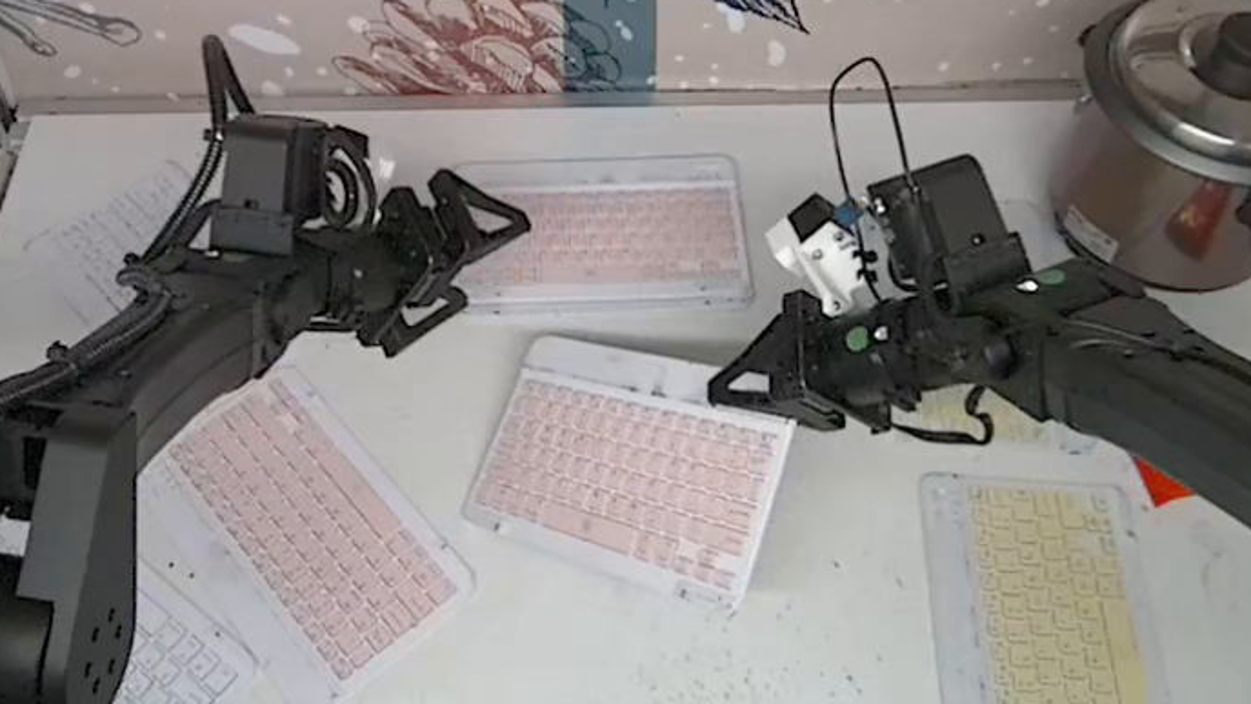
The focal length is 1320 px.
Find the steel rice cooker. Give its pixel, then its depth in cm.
(1204, 135), 95.4 cm
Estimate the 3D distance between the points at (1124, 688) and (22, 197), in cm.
96.9
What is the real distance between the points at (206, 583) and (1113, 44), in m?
0.788
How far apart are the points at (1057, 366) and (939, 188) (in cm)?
12.8
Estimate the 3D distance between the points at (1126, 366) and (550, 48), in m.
0.732
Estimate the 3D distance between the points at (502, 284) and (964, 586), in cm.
41.8
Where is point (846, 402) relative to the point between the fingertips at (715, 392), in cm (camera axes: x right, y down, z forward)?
7.0, -0.4, -7.5
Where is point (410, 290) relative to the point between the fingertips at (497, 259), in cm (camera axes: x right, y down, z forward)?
-5.2, 1.7, -9.1
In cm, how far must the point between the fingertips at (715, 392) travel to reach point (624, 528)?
10.9
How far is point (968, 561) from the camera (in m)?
0.939
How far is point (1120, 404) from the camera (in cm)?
61.2
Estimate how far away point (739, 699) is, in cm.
88.2
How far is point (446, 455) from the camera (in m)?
0.988
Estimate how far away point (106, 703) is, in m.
0.539
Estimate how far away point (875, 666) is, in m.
0.892
